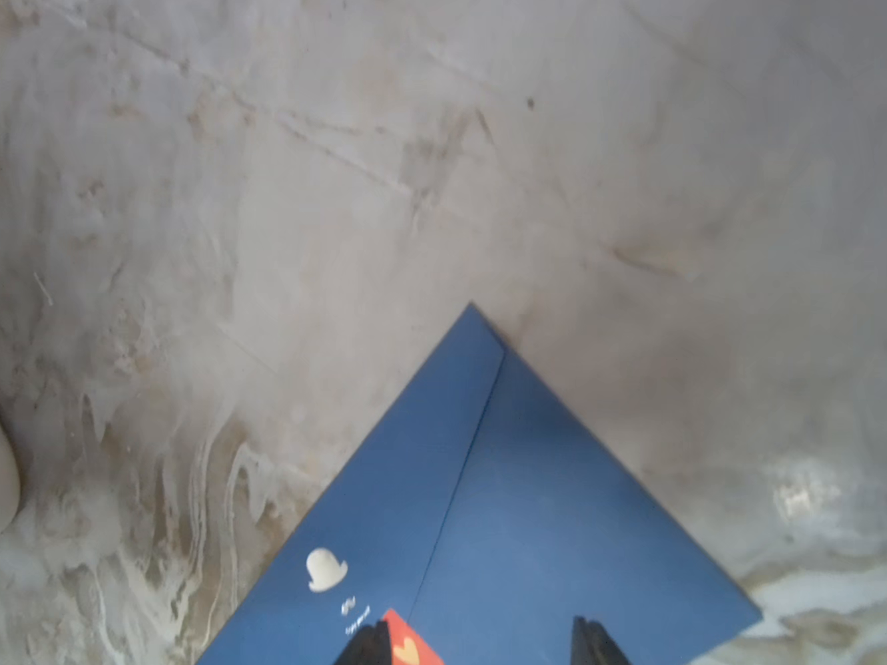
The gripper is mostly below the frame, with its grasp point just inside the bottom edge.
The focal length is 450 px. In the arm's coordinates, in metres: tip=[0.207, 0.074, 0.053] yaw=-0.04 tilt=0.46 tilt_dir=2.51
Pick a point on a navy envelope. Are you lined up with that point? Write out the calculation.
Navy envelope: pixel (484, 517)
Going straight down, the gripper lands at: (538, 544)
Error right in the picture ≈ -0.017 m
Error up in the picture ≈ 0.005 m
Picture right, in the arm's axes = (cos(yaw), sin(yaw)) = (cos(-0.04), sin(-0.04)) = (0.999, -0.040)
Picture up, in the arm's axes = (-sin(yaw), cos(yaw)) = (0.040, 0.999)
Move = error right × picture right + error up × picture up = -0.017 × (0.999, -0.040) + 0.005 × (0.040, 0.999) = (-0.017, 0.006) m
Target = tip + move = (0.207, 0.074) + (-0.017, 0.006) = (0.190, 0.080) m
Distance to move = √((-0.017)² + 0.006²) = 0.018 m
Lined up (within 0.02 m)? 0.018 < 0.02, so yes
